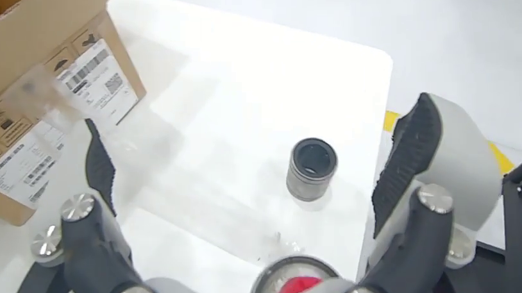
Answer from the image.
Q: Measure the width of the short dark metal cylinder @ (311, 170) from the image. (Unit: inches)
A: 1.9
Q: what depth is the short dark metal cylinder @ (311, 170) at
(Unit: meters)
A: 0.330
